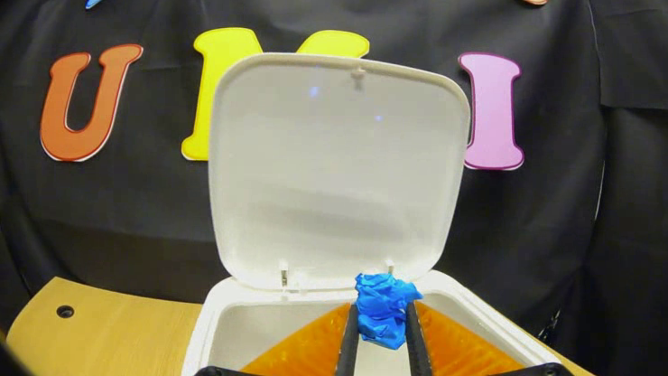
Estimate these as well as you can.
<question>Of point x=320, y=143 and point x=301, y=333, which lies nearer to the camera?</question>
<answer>Point x=301, y=333</answer>
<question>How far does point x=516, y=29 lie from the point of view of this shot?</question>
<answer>0.52 meters</answer>
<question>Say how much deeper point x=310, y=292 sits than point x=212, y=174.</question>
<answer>0.03 meters</answer>
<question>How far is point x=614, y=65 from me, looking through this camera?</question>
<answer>0.43 meters</answer>
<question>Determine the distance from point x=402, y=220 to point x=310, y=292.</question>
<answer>0.10 meters</answer>
